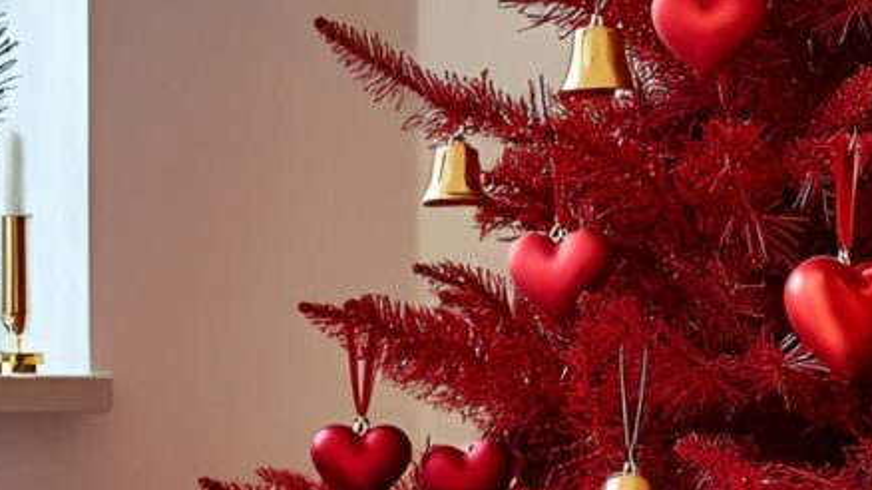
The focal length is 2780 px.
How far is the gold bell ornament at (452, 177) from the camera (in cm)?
234.6
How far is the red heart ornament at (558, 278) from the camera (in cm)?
226.6
